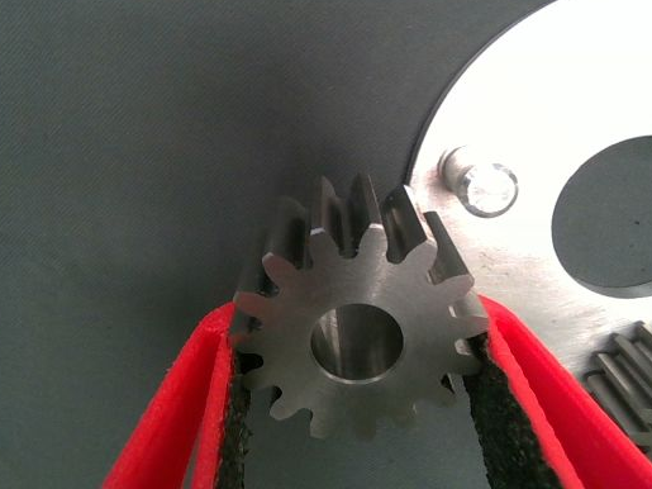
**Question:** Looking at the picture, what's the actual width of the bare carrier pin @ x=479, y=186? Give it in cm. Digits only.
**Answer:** 1.4

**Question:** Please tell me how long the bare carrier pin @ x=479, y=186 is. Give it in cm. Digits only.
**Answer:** 2.3

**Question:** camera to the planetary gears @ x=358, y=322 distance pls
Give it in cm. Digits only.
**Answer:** 8.9

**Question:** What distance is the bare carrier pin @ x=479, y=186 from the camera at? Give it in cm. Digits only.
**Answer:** 13.0

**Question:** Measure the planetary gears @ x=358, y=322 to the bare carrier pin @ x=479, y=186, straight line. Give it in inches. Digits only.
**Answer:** 2.4

